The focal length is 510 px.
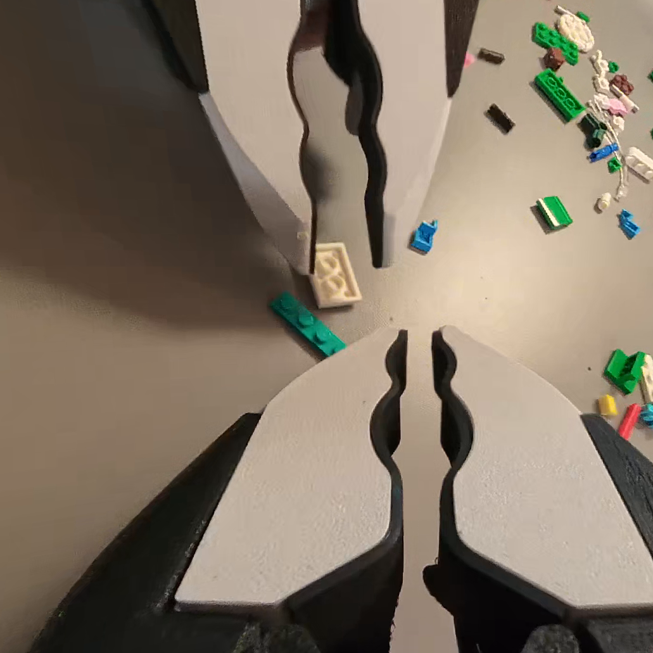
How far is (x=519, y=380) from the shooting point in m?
0.095

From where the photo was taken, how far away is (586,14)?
34.5 cm

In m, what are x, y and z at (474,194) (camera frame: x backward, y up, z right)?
(-0.236, 0.061, 0.073)

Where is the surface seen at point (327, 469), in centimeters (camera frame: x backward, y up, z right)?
(-8.1, -2.3, 0.1)

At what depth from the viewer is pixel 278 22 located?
0.146m

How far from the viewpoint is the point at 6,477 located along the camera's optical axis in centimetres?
14.4

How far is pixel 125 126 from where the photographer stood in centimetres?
19.9

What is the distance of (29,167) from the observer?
18.3cm

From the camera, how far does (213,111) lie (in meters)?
0.149

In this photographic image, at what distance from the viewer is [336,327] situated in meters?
0.186

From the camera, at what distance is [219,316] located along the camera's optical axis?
17.7cm

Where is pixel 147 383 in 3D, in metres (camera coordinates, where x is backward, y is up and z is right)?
(-0.162, -0.018, -0.049)
